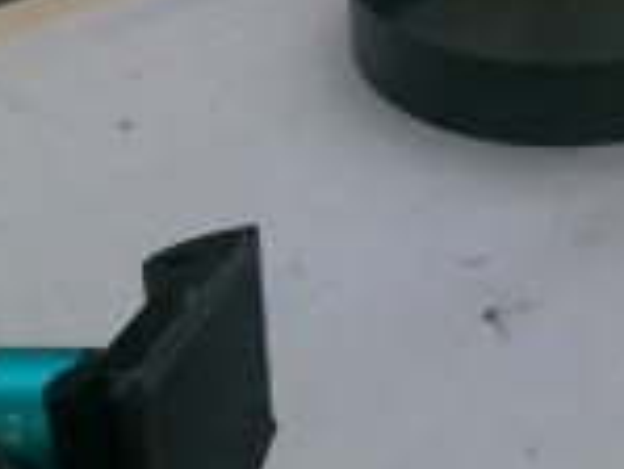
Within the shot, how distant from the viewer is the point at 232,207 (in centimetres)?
28.4

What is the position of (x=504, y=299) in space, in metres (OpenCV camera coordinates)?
(0.052, 0.017, 0.238)

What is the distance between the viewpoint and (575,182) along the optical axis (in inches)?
10.65

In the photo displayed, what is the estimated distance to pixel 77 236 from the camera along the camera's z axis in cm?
28.3

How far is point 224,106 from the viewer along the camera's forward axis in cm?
32.9

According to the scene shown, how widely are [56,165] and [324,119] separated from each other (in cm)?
8.8

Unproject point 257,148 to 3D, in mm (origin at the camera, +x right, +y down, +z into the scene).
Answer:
(-16, -28, 307)

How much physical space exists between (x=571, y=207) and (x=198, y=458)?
0.651 feet

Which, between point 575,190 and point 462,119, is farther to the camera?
point 462,119

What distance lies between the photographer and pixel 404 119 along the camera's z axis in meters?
0.309

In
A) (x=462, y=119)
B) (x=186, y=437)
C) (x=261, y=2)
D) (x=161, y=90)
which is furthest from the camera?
(x=261, y=2)

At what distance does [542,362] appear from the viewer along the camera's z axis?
0.718 feet

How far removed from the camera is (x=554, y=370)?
216 mm

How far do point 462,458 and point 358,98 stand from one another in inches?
6.20

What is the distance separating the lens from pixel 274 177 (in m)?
0.293

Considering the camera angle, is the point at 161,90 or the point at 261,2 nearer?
the point at 161,90

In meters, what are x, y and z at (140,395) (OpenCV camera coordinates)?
(-0.013, 0.013, 0.075)

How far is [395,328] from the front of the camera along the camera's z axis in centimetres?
23.5

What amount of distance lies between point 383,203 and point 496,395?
0.270 feet

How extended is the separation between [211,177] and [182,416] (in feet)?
0.718

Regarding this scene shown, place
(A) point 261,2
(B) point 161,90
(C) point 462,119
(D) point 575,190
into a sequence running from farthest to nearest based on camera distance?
(A) point 261,2, (B) point 161,90, (C) point 462,119, (D) point 575,190

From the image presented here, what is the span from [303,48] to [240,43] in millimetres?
26
